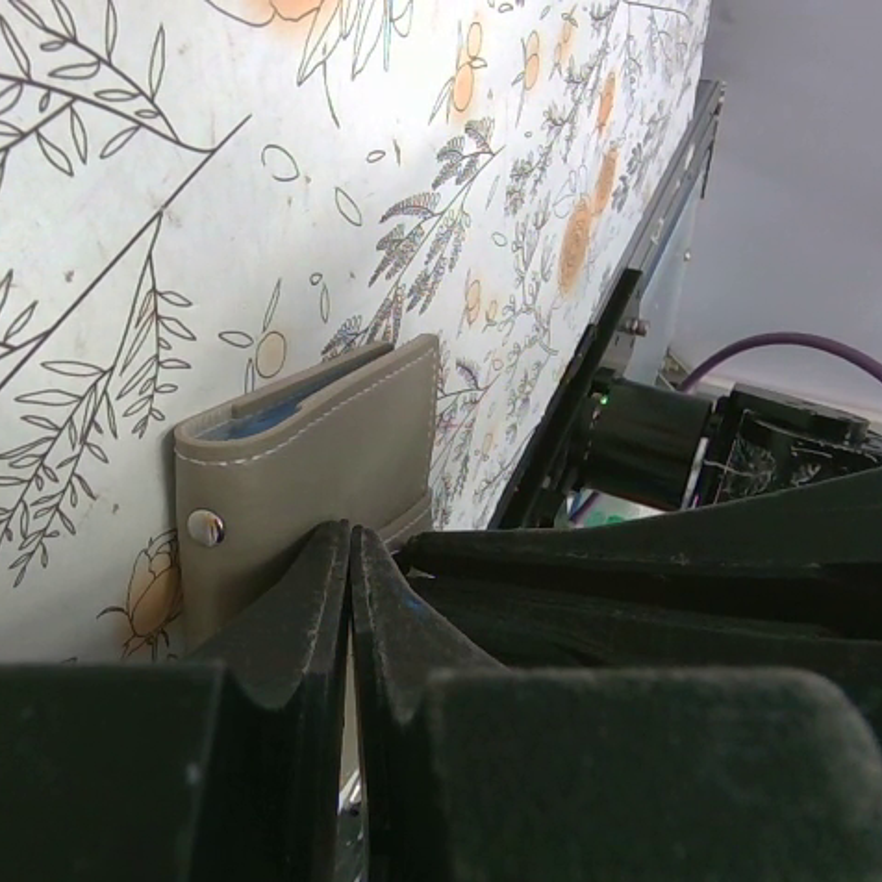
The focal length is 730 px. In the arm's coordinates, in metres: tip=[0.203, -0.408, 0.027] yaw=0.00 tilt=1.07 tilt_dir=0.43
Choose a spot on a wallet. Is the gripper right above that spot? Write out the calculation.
Wallet: pixel (328, 443)
Where the gripper would land: (346, 539)
Offset right in the image ≈ -0.004 m
Offset up in the image ≈ 0.023 m
Image right, in the arm's axes = (cos(yaw), sin(yaw)) = (cos(0.00), sin(0.00)) = (1.000, 0.000)
Image up, in the arm's axes = (-sin(yaw), cos(yaw)) = (0.000, 1.000)
Move = offset right × image right + offset up × image up = -0.004 × (1.000, 0.000) + 0.023 × (0.000, 1.000) = (-0.004, 0.023) m
Goal = tip + move = (0.203, -0.408) + (-0.004, 0.023) = (0.199, -0.385) m
Length of the move = √((-0.004)² + 0.023²) = 0.023 m
Lined up (within 0.02 m)? 0.023 ≥ 0.02, so no
